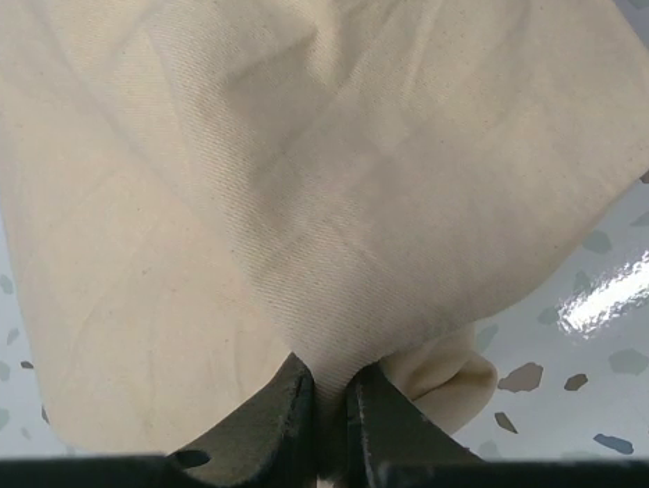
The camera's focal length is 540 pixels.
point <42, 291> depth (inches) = 8.8
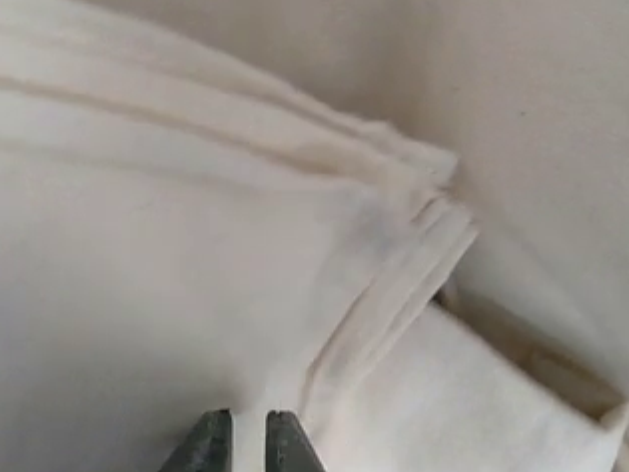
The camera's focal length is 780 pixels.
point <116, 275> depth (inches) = 5.2
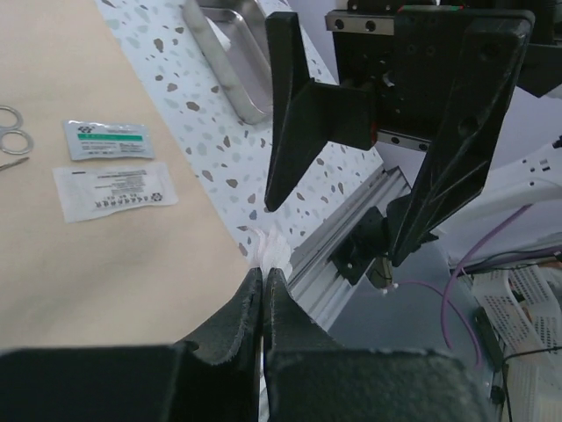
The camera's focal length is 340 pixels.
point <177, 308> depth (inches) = 15.3
